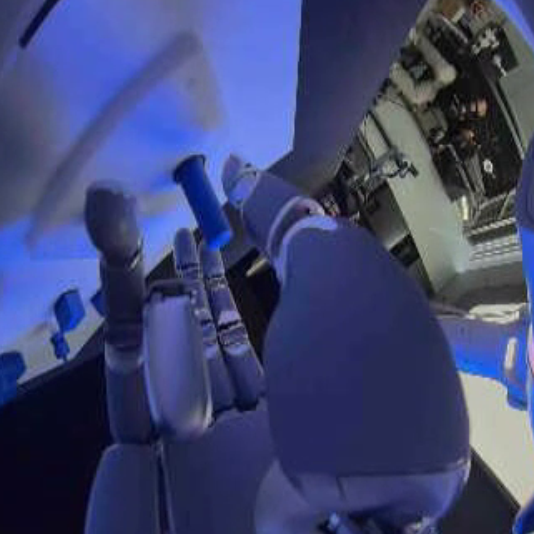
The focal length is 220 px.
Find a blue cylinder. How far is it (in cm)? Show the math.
Pixel: (190, 173)
Edge pixels: (185, 160), (219, 248)
Span in pixels = √((219 − 185)² + (248 − 160)²) = 94 px
Real span ≈ 4.4 cm
Depth = focal length × real span ÷ span in pixels = 220 × 4.4 ÷ 94 = 10.3 cm
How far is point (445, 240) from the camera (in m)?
2.496
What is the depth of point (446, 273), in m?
2.577
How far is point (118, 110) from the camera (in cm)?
6.0
